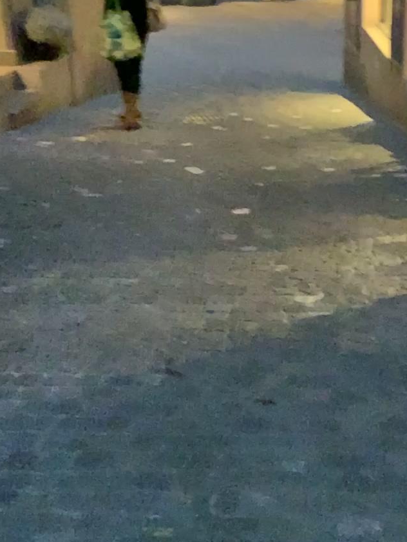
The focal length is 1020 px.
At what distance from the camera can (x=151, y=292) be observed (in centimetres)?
428

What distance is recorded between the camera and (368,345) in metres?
3.59

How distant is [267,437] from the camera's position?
2973mm

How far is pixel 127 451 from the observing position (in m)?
2.95

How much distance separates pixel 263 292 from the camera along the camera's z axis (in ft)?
13.8
